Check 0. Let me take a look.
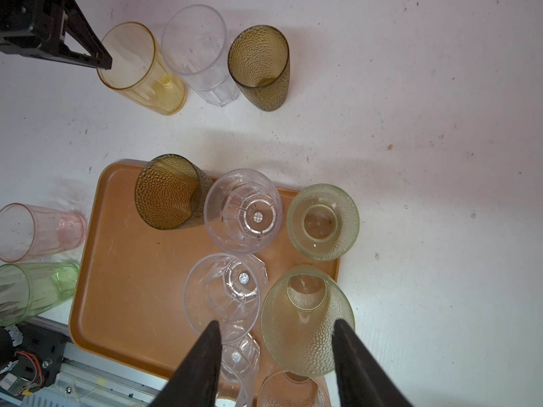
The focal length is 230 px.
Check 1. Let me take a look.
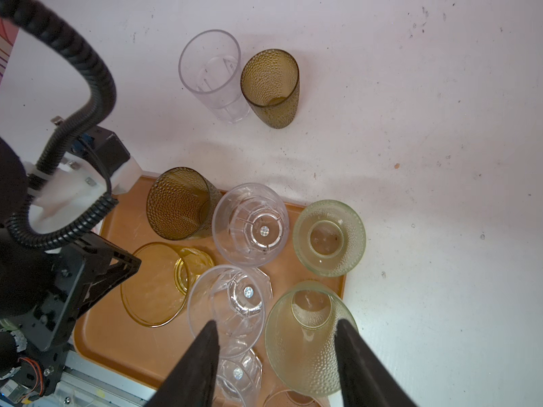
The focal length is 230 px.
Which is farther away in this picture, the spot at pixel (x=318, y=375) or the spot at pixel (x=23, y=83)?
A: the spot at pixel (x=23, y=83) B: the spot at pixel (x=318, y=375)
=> A
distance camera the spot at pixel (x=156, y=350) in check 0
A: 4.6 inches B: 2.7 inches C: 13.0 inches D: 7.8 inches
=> C
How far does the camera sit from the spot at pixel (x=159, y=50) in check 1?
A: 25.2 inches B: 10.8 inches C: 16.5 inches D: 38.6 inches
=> C
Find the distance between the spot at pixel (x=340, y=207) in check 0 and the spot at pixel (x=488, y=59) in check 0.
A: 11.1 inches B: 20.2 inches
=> A
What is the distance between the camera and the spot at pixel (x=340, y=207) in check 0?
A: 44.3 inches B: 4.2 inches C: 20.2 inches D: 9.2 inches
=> D
